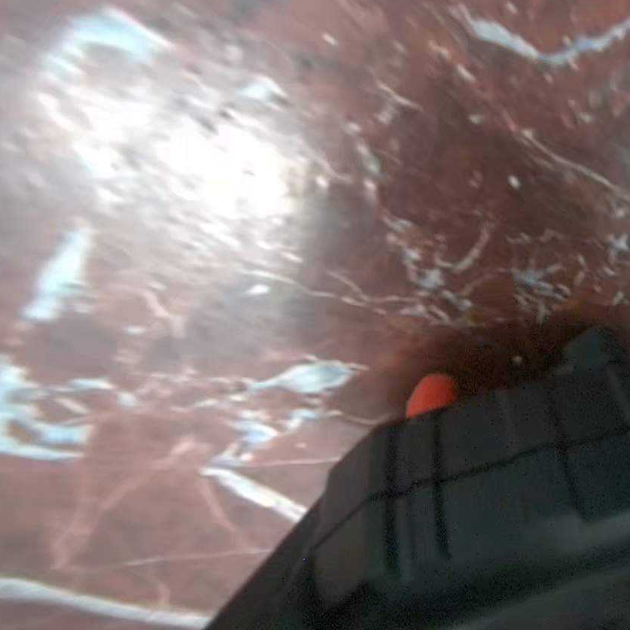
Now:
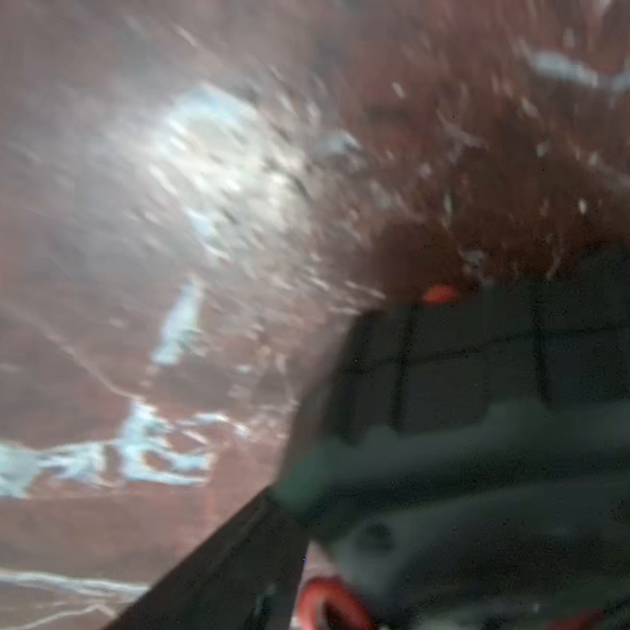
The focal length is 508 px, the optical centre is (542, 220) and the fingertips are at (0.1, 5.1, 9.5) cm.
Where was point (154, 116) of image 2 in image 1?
[46, 36]
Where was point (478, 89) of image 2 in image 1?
[414, 49]
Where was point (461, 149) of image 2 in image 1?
[393, 110]
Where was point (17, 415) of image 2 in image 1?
out of view
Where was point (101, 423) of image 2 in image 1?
out of view
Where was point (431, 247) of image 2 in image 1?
[355, 211]
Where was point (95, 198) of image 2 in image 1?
out of view
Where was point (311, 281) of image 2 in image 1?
[219, 237]
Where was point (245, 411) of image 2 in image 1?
[133, 378]
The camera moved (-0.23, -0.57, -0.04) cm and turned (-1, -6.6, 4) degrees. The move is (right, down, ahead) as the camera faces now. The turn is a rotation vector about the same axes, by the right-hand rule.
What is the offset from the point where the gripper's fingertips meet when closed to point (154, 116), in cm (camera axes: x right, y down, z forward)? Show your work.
Same point in image 1: (46, 36)
Lens distortion: small, but non-square pixels can throw off triangulation
Depth by eye ≈ 7.9 cm
Right of the camera = (x − centre x) × depth ÷ focal length = (154 − 542) × 7.9 ÷ 508 = -6.0 cm
Down from the camera = (y − centre y) × depth ÷ focal length = (116 − 220) × 7.9 ÷ 508 = -1.6 cm
Offset = (right, down, depth) − fingertips = (-6.0, -1.6, 7.9) − (0.1, 5.1, 9.5) = (-6.1, -6.7, -1.6) cm
Is that point where the fingertips would close? no
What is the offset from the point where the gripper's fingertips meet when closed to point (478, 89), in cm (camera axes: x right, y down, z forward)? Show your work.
Same point in image 1: (414, 49)
Lens distortion: small, but non-square pixels can throw off triangulation
Depth by eye ≈ 8.1 cm
Right of the camera = (x − centre x) × depth ÷ focal length = (478 − 542) × 8.1 ÷ 508 = -1.0 cm
Down from the camera = (y − centre y) × depth ÷ focal length = (89 − 220) × 8.1 ÷ 508 = -2.1 cm
Offset = (right, down, depth) − fingertips = (-1.0, -2.1, 8.1) − (0.1, 5.1, 9.5) = (-1.1, -7.2, -1.4) cm
Is that point where the fingertips would close? no
